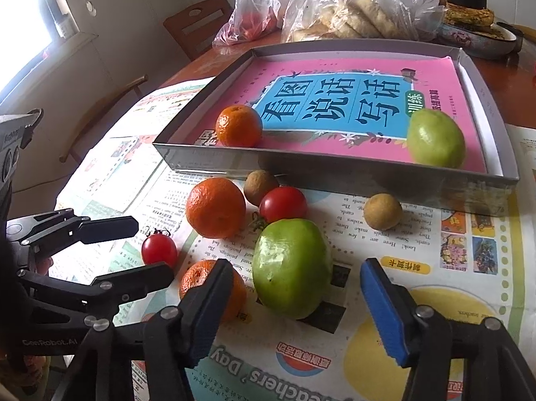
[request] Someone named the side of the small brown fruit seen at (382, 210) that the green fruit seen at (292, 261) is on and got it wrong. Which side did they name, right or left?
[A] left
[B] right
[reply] B
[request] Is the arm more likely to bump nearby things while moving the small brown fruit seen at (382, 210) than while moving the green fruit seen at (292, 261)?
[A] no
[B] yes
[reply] A
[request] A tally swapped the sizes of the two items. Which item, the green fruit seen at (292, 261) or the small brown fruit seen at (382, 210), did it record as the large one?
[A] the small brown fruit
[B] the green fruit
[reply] A
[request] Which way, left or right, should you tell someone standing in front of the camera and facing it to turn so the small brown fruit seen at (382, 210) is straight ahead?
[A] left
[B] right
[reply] A
